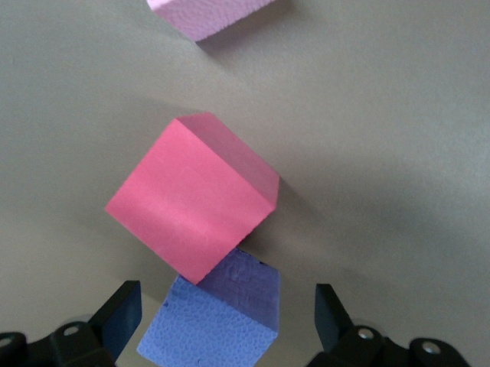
* **Euclidean distance to the pink block at 200,191 from fingertips:** 7 cm.
